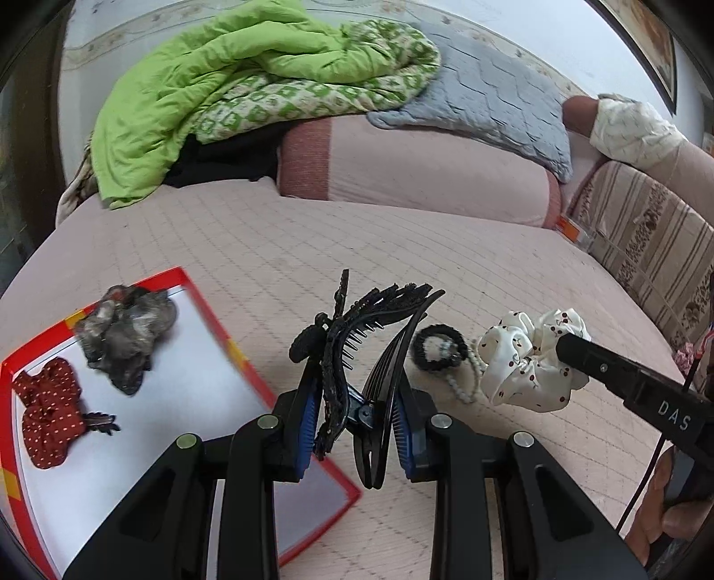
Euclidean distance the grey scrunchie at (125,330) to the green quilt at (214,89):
22.4 inches
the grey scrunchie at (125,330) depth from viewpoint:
5.6 inches
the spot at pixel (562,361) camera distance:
5.3 inches
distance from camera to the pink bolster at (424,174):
21.3 inches
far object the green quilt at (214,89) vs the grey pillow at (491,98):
the grey pillow
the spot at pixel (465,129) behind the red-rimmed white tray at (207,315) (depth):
12.2 inches
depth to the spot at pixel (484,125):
20.1 inches
